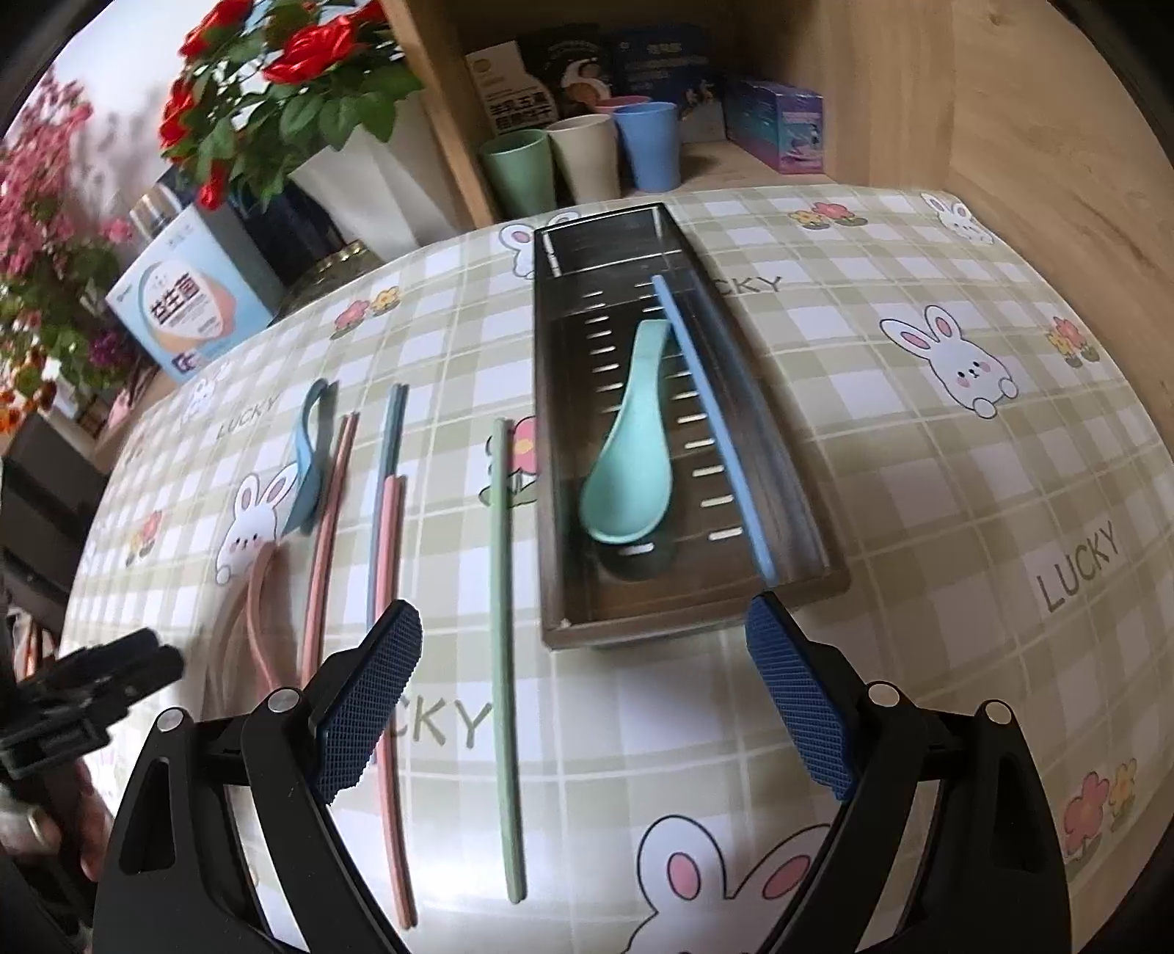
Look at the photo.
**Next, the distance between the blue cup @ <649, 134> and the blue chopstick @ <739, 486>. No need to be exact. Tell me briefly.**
Estimated: 41 cm.

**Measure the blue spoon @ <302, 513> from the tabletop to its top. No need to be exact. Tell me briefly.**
It stands 2 cm high.

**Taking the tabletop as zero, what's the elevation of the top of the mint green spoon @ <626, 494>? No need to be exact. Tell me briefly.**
It reaches 2 cm.

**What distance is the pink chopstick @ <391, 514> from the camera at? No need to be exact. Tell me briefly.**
About 22 cm.

